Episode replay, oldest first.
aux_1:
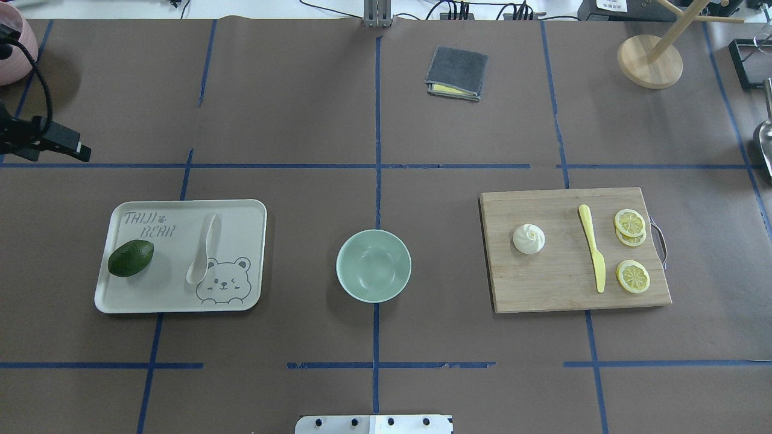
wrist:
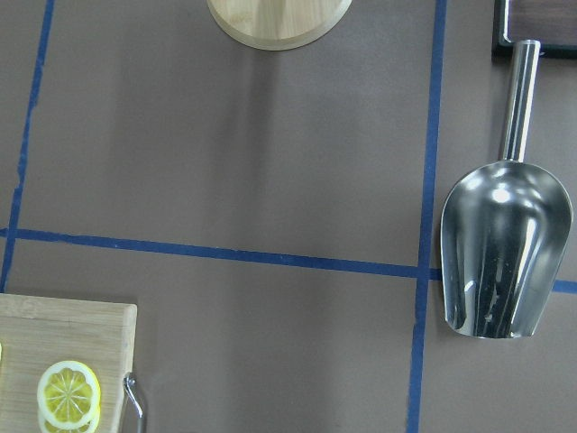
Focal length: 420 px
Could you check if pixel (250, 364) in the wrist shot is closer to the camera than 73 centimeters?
Yes

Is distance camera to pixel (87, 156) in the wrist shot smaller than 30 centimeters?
No

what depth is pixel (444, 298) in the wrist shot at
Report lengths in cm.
Approx. 36.4 centimeters

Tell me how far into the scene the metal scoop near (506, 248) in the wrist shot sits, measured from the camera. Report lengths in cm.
Approx. 33.3 centimeters

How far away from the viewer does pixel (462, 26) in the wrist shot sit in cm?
Approx. 38.8 centimeters

